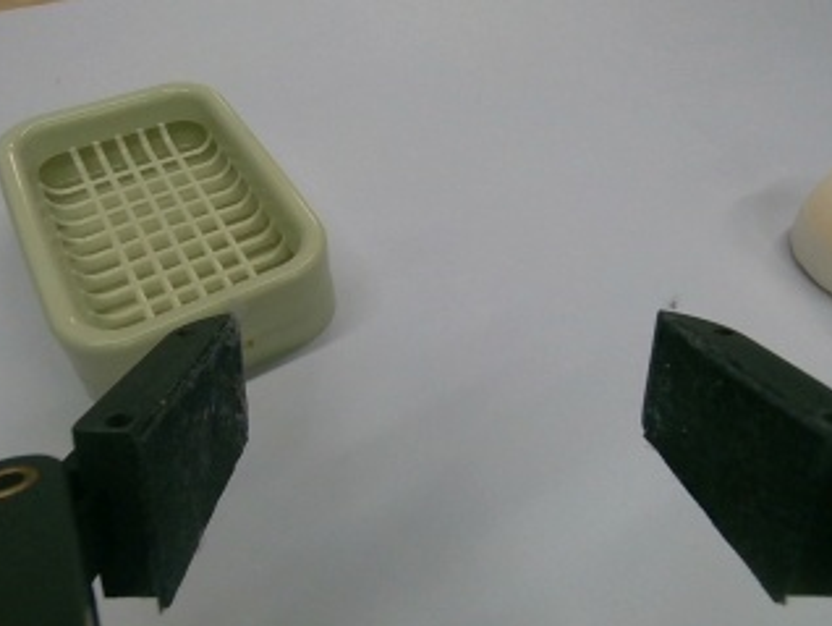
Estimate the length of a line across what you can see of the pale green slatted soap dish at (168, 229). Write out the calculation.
True size ≈ 8.4 cm
Edge pixels: (35, 279), (296, 192)
Size in pixels = √((296 − 35)² + (279 − 192)²) = 275 px
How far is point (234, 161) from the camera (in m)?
0.217
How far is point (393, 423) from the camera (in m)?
0.177
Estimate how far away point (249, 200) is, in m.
0.210
